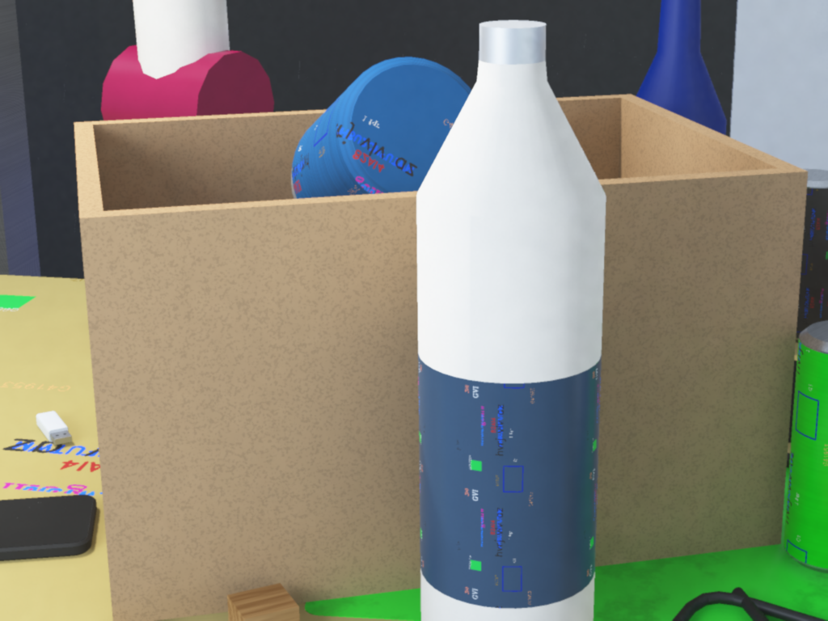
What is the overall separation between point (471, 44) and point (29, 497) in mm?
3025

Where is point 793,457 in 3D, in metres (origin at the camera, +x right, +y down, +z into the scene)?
(0.210, 0.081, 0.811)

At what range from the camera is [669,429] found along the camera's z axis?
31.80 inches

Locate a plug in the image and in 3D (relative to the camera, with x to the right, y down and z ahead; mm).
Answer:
(53, 428), at (-247, 81, 1004)

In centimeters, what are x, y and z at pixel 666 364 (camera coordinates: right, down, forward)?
(13.7, 2.9, 79.5)

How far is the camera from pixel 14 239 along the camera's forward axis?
2185mm

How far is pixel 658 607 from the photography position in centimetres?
77.9

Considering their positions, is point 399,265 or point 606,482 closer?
point 399,265

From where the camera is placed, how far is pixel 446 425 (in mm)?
685

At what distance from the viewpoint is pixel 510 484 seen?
2.230 ft

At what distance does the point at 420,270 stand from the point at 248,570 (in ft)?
0.665

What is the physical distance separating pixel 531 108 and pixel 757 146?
2074mm

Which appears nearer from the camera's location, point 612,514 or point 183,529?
point 183,529

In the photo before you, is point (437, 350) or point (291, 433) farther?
point (291, 433)

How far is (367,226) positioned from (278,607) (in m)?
0.200

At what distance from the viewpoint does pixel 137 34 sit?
1.175 m

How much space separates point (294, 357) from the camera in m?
0.745

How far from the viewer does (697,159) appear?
0.891 meters
